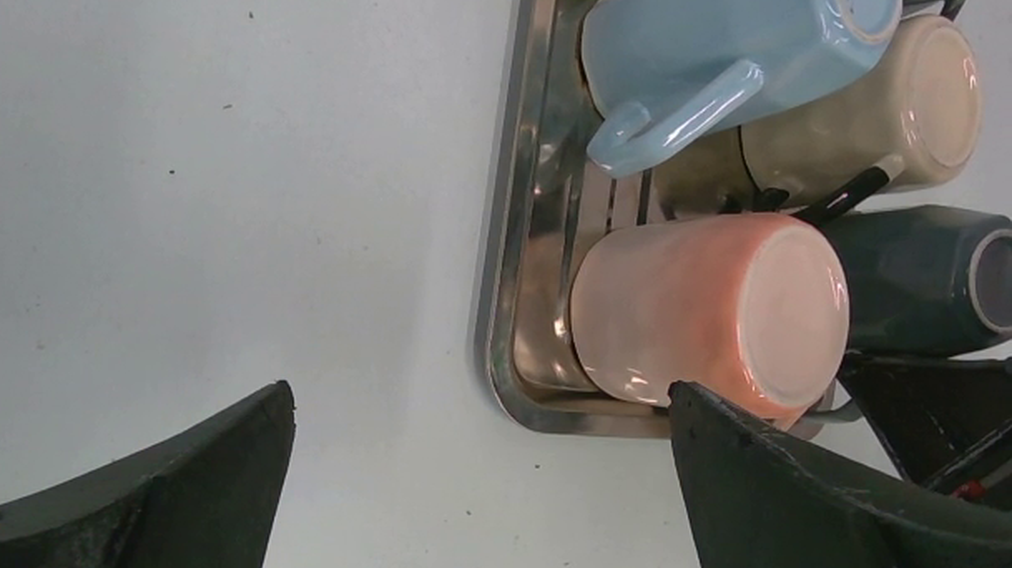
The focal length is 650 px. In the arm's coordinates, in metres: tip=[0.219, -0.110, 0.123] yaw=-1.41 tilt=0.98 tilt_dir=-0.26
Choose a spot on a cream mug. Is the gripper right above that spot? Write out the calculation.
Cream mug: pixel (914, 110)
Spot straight below the gripper: (325, 365)
Gap right in the picture: about 0.252 m
Gap up in the picture: about 0.112 m
Picture right, in the arm's axes = (cos(yaw), sin(yaw)) = (cos(-1.41), sin(-1.41)) = (0.160, -0.987)
Picture up, in the arm's axes = (-sin(yaw), cos(yaw)) = (0.987, 0.160)
Move = gap right * picture right + gap up * picture up = 0.252 * (0.160, -0.987) + 0.112 * (0.987, 0.160) = (0.151, -0.231) m
New position = tip + move = (0.219, -0.110) + (0.151, -0.231) = (0.370, -0.341) m
Length of the move = sqrt(0.151^2 + (-0.231)^2) = 0.276 m
Lined up (within 0.02 m)? 0.276 >= 0.02, so no
